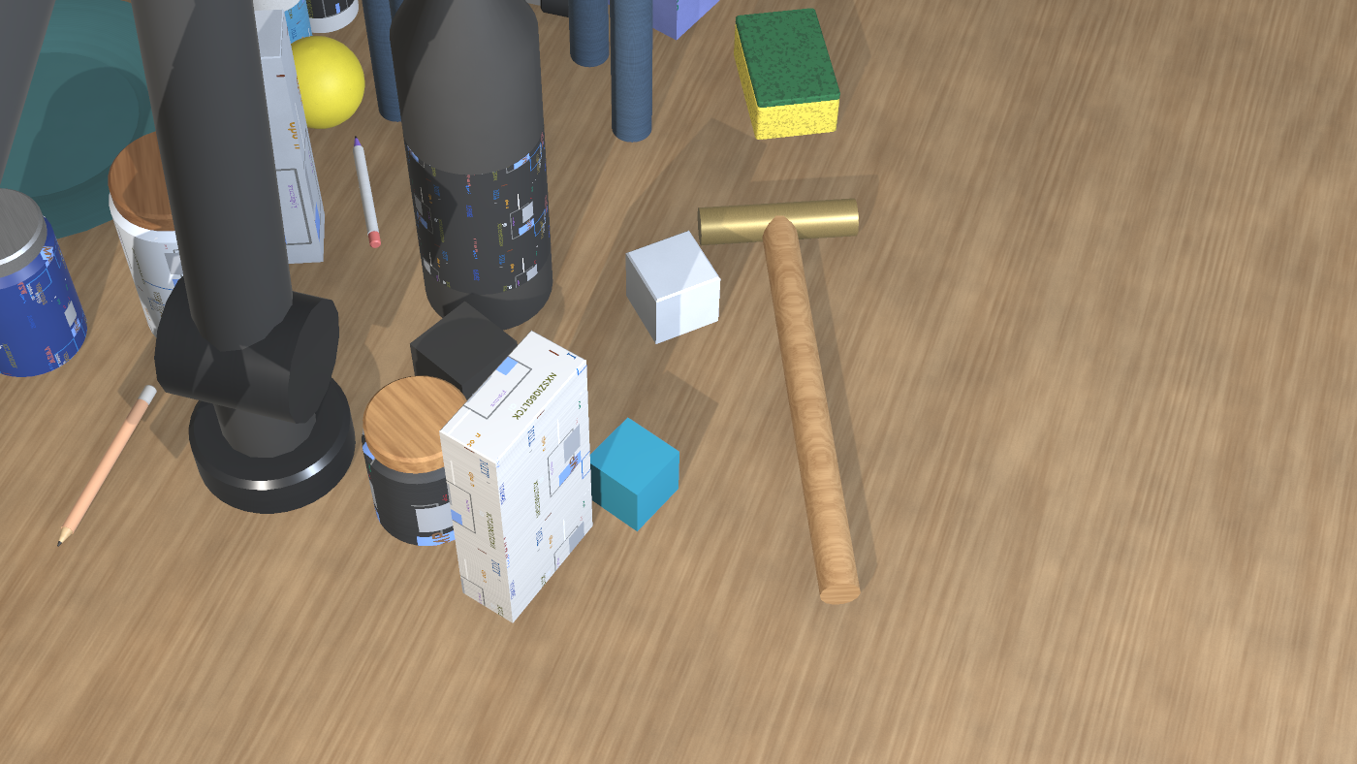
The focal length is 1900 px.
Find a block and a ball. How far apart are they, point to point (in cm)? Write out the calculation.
Block: pixel (673, 287), depth ≈ 124.8 cm
Ball: pixel (328, 80), depth ≈ 134.5 cm
Gap in the image plane ≈ 28.8 cm
Depth gap = 134.5 − 124.8 = 9.7 cm
Distance = √(gap in the image plane² + depth gap²) = √(28.8² + 9.7²) = 30.4 cm
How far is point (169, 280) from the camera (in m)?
1.198
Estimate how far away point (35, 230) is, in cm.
117.9
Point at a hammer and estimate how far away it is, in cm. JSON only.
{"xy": [801, 364], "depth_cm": 123.9}
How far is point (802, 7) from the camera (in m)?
1.480
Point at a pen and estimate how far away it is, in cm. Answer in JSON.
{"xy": [366, 195], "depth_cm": 134.5}
